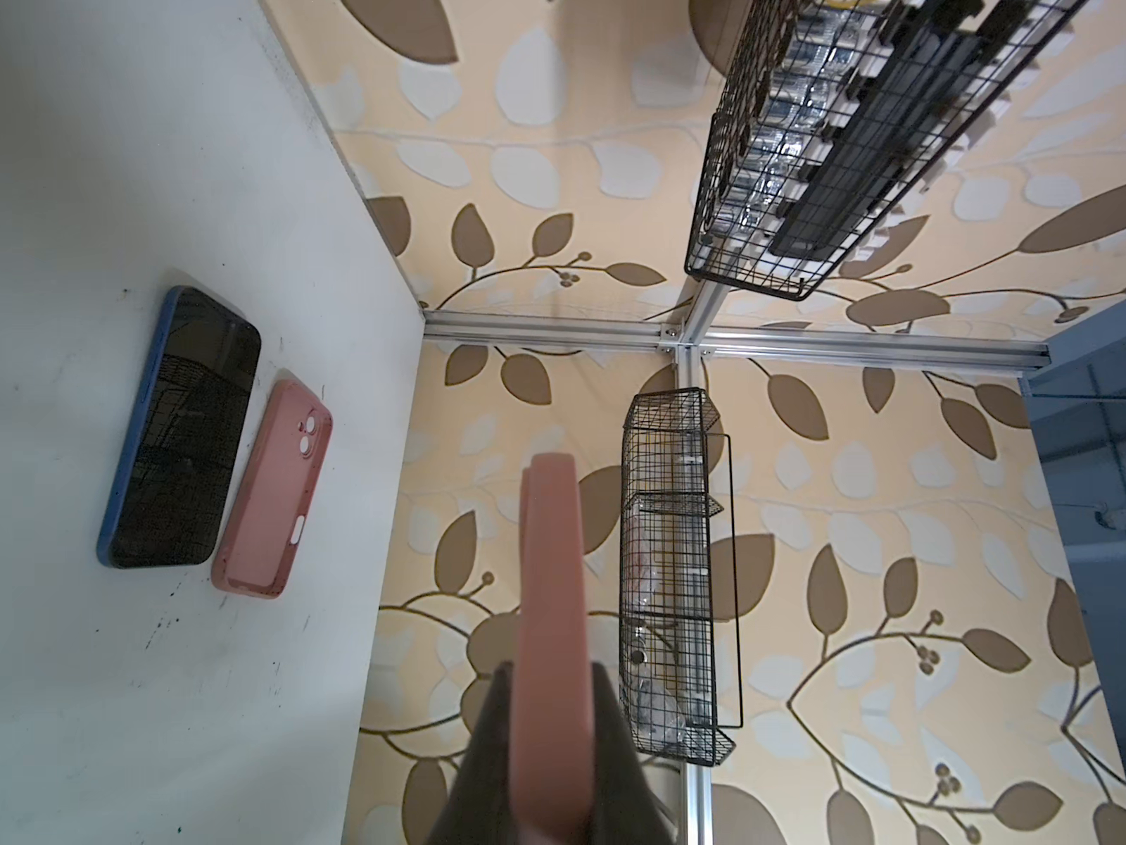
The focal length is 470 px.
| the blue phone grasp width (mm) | 67 |
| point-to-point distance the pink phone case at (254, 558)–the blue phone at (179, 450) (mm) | 106 |
